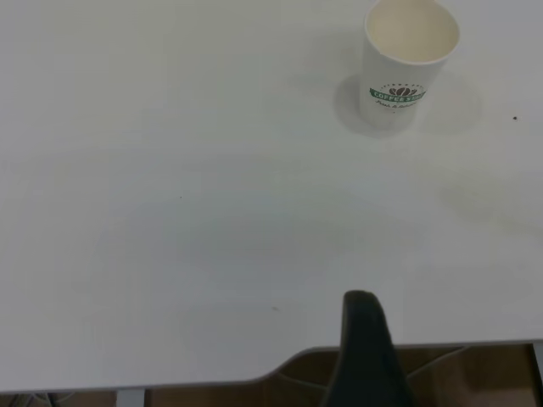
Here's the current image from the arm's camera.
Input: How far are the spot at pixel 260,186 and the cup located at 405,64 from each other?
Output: 177 mm
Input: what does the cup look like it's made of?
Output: paper or thin card
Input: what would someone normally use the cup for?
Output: drinking coffee or other drinks
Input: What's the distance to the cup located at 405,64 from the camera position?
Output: 456 mm
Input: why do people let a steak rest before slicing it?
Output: resting helps the meat hold on to its juices when it's cut.
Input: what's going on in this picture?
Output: a paper cup with a green and brown logo stands near the top of a mostly bare white table, with a dark gripper part poking in from the bottom.
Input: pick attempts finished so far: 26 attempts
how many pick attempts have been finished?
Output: 26 pick attempts have been finished so far.
